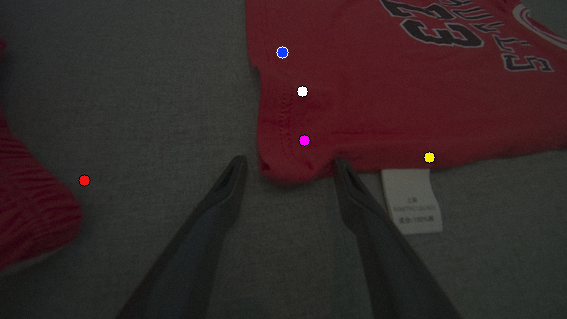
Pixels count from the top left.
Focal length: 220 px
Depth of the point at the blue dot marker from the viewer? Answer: It's roughly 14.5 cm from the lens.
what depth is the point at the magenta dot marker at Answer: It's 11.1 cm away.
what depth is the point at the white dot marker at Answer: Maybe 12.0 cm.
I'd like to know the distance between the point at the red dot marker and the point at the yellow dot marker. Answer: Looks like 16.2 cm.
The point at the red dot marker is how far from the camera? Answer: That's 9.1 cm.
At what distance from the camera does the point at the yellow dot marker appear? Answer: Roughly 10.9 cm.
